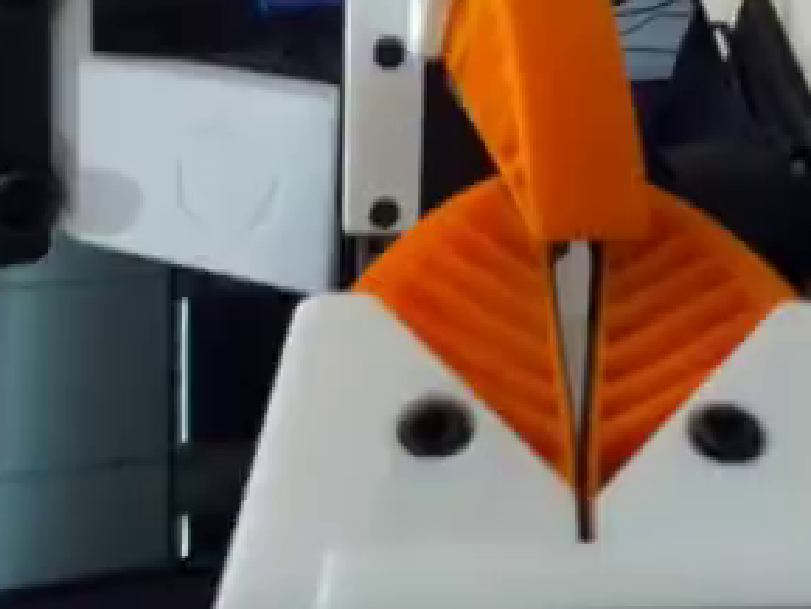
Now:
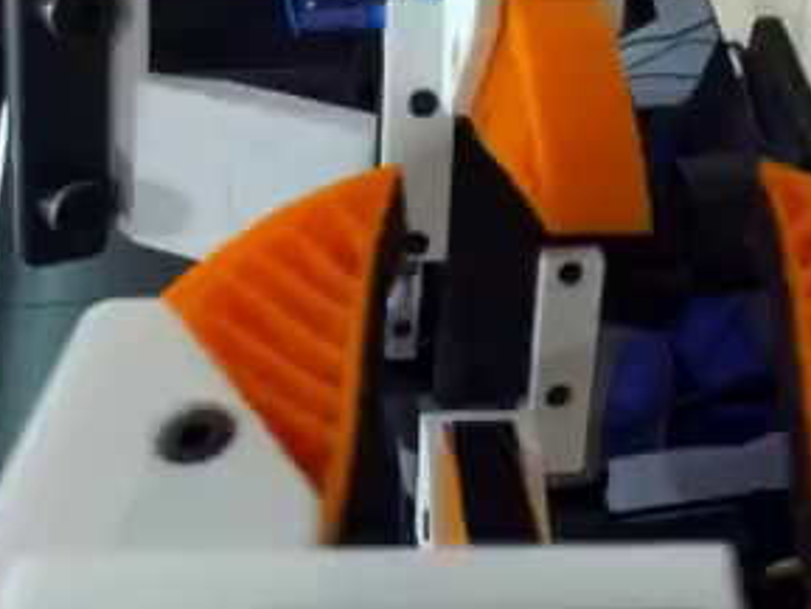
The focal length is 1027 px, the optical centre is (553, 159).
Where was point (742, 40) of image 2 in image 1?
[728, 21]
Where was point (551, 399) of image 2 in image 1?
hidden
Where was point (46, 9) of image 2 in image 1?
out of view
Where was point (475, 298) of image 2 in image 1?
hidden
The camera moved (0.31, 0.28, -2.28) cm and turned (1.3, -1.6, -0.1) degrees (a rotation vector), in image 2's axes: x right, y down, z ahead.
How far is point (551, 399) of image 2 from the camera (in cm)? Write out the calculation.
In image 1: hidden, so can't triangulate
Depth ≈ 31.7 cm
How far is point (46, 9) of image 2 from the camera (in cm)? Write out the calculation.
In image 1: out of view, so can't triangulate
Depth ≈ 31.7 cm
